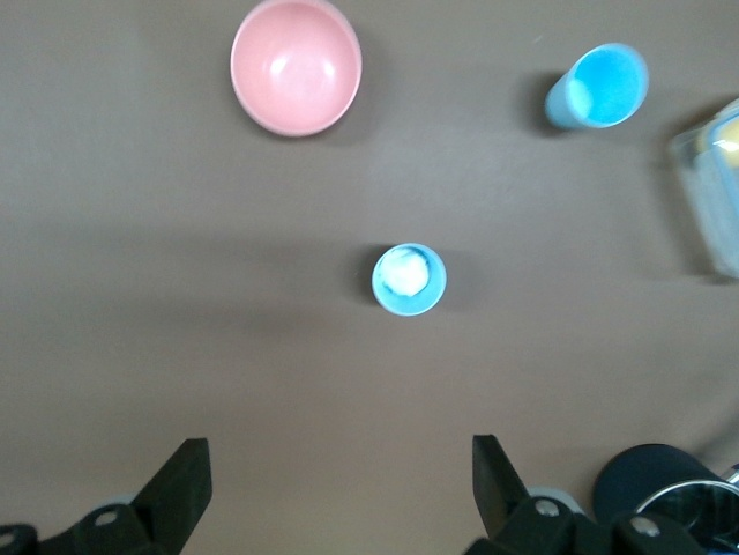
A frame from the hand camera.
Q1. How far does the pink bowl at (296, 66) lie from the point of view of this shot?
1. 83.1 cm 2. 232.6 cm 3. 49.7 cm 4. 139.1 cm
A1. 3

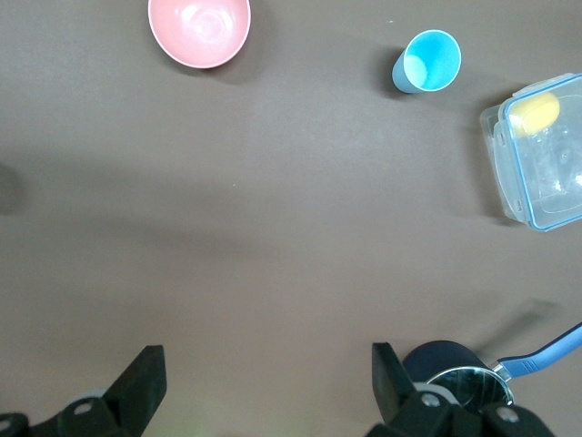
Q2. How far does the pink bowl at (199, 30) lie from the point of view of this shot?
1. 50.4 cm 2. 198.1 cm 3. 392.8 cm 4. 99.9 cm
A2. 1

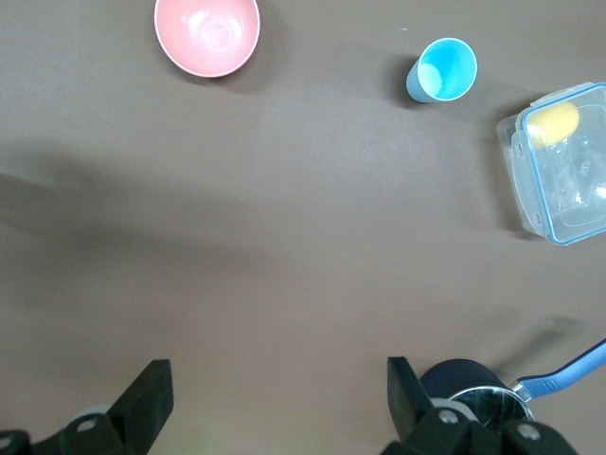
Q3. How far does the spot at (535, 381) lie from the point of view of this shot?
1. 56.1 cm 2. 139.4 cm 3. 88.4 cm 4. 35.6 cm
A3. 1

